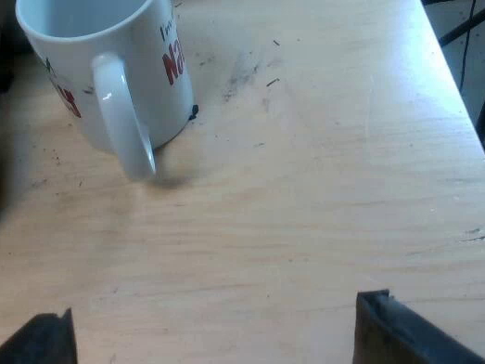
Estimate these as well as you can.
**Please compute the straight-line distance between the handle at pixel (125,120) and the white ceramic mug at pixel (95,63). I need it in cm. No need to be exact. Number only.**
4

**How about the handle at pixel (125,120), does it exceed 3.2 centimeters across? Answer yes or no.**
No

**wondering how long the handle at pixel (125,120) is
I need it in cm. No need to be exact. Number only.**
7

